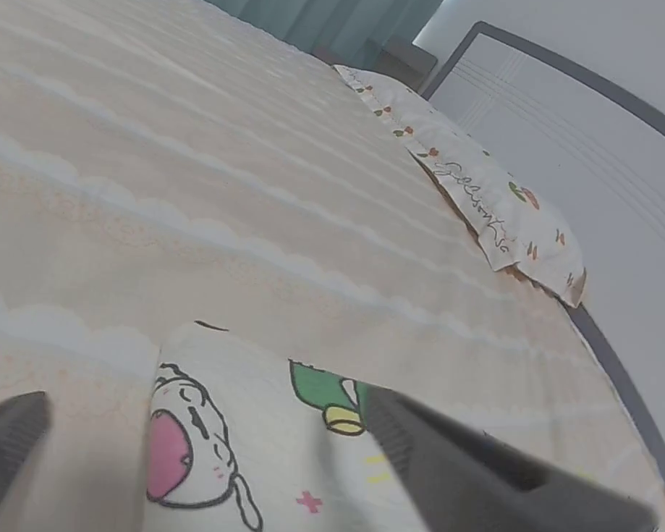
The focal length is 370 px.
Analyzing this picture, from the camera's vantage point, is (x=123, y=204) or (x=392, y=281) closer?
(x=123, y=204)

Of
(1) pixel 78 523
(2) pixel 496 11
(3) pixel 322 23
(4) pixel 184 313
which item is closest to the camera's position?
(1) pixel 78 523

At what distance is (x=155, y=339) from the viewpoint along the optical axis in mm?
124

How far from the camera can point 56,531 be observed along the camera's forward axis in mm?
67

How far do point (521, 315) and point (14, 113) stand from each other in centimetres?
54.6

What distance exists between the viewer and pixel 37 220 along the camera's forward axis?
0.112 meters

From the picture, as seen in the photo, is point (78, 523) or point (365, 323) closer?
point (78, 523)

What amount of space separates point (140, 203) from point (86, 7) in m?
0.342

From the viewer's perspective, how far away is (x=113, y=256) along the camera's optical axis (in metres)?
0.131

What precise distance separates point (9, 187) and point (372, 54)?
168.4 centimetres

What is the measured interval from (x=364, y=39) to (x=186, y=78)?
1434 mm

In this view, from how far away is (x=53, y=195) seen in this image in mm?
125

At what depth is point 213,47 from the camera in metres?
0.476

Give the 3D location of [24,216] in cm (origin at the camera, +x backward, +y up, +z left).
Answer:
(-10.9, 1.6, 11.5)

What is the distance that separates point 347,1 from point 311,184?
140.9 centimetres

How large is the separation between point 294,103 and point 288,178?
25.4cm

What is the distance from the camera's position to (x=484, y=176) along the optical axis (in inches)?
24.94

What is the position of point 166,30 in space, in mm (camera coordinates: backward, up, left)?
(-402, 314, 204)

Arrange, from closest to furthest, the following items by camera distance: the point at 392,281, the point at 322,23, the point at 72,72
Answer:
the point at 72,72 < the point at 392,281 < the point at 322,23

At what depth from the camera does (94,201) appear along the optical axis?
140 millimetres

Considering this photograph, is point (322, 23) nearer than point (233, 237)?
No

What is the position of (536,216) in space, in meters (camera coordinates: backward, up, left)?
(-0.626, 0.071, -0.345)

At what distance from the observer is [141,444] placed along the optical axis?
98 mm
